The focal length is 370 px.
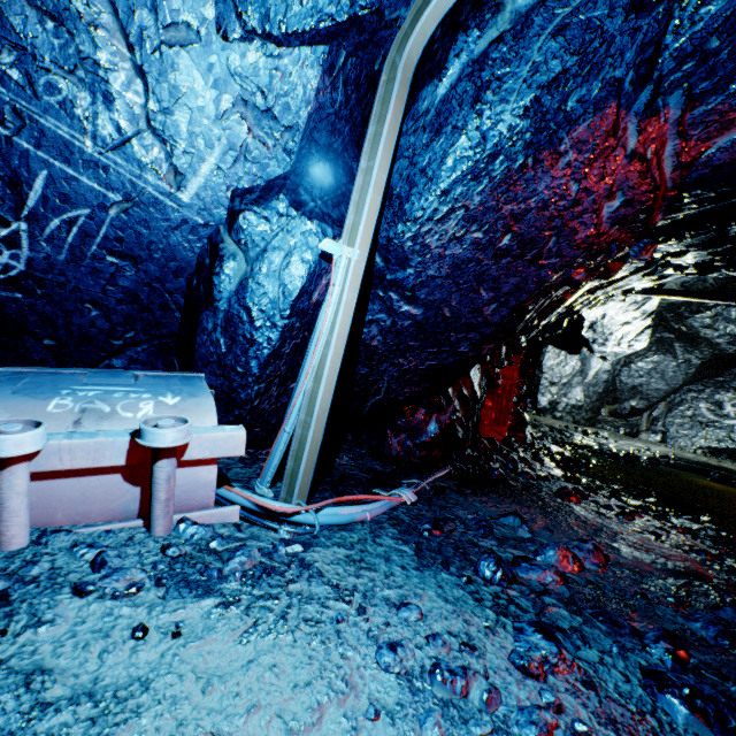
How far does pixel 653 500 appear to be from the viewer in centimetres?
552

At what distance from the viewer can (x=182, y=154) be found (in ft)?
8.68

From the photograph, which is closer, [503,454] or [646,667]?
[646,667]

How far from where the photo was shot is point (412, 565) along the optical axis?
2301 millimetres

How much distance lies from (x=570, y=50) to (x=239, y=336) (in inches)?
113

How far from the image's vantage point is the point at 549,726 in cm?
133

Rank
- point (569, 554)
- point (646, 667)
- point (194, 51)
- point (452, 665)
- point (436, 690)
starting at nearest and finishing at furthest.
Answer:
point (436, 690), point (452, 665), point (646, 667), point (194, 51), point (569, 554)

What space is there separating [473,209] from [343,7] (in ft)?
4.81

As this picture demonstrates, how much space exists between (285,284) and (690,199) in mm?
3247

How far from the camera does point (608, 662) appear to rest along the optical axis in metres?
1.77

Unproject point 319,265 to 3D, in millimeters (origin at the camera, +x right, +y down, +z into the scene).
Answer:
(-409, -861, 3078)

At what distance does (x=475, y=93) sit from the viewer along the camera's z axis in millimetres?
2297

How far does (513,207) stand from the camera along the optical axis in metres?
2.69

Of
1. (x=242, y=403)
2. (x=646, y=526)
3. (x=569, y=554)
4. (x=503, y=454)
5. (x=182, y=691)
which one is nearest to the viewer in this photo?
(x=182, y=691)

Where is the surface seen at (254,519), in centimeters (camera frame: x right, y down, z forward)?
(-75, 100, 244)

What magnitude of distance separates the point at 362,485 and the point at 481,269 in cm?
230

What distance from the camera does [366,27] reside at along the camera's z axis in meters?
2.40

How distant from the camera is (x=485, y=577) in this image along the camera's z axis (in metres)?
2.29

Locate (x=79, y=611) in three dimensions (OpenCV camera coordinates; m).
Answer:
(-1.20, 1.01, 1.54)

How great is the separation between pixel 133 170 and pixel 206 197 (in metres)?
0.48

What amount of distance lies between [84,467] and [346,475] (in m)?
2.41

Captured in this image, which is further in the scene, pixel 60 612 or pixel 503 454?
pixel 503 454

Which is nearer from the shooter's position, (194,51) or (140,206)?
(194,51)
